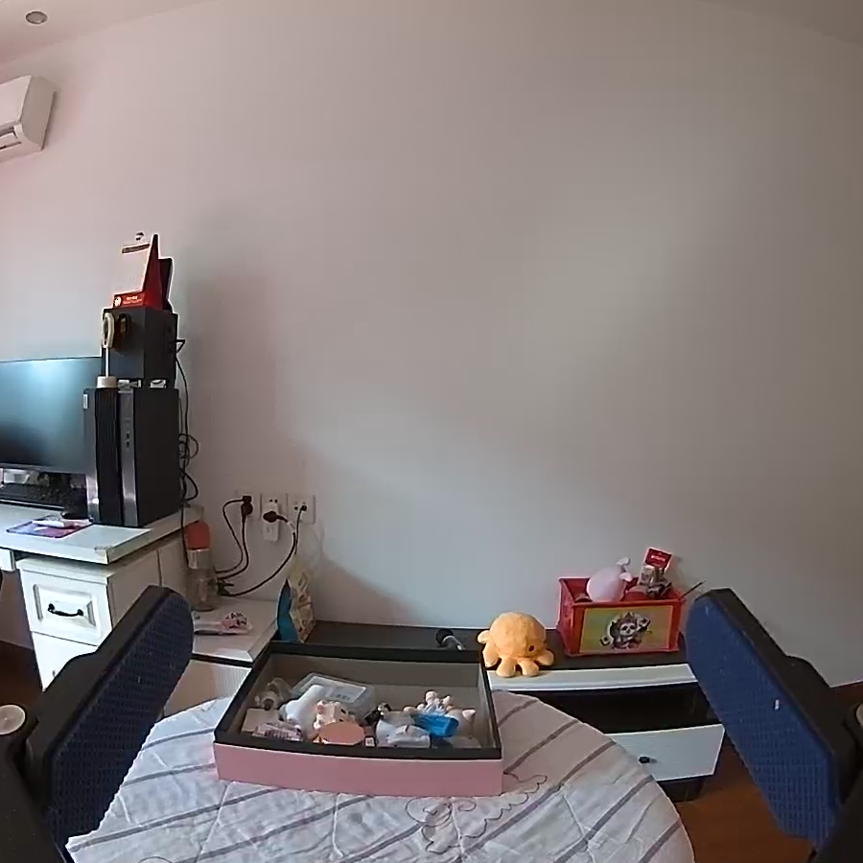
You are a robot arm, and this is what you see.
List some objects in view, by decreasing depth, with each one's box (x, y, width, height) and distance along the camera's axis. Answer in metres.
red box: [557, 577, 127, 80], 1.476 m
black speaker: [118, 385, 63, 142], 1.460 m
black speaker: [102, 307, 75, 78], 1.442 m
orange octopus plush toy: [478, 612, 77, 65], 1.405 m
black speaker: [85, 386, 42, 140], 1.379 m
pink and black box: [214, 642, 288, 155], 0.718 m

